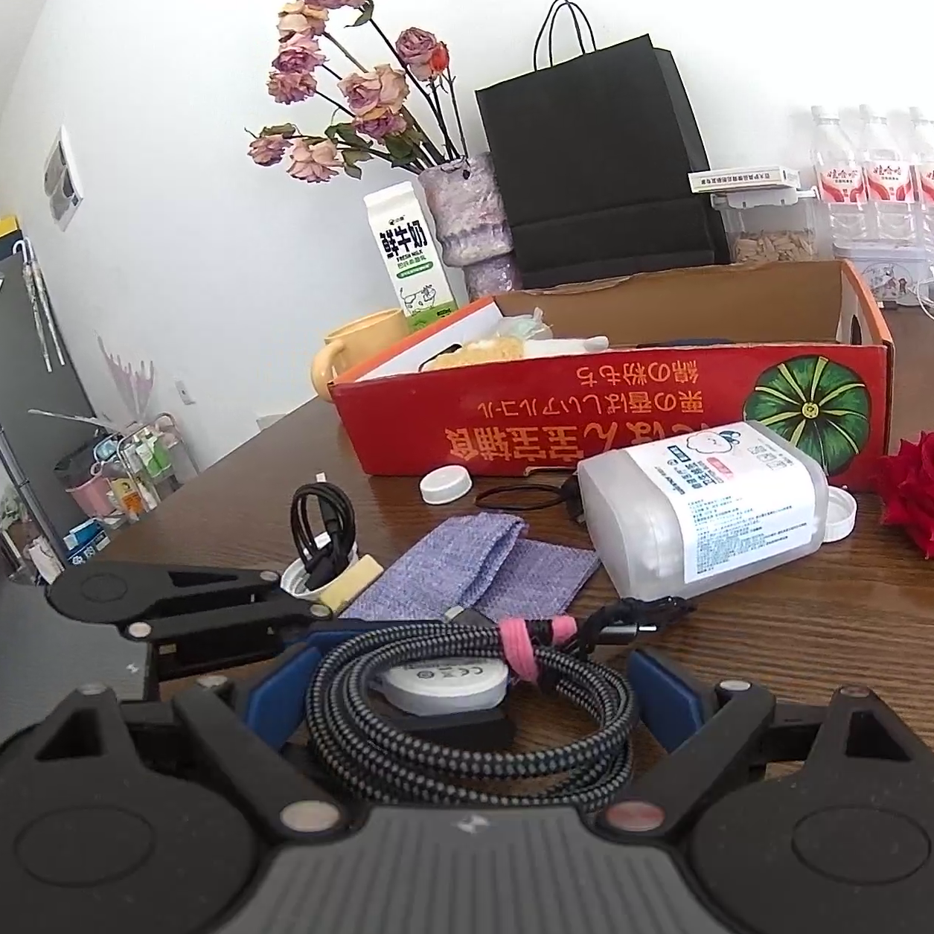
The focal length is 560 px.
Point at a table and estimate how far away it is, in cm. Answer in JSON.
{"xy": [883, 656], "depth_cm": 14.2}
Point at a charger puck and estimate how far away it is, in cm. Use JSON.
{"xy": [441, 686], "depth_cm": 14.5}
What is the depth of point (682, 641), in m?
0.18
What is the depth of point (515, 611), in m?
0.21
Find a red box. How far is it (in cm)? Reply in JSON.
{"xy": [623, 426], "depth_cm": 26.1}
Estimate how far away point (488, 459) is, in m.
0.32
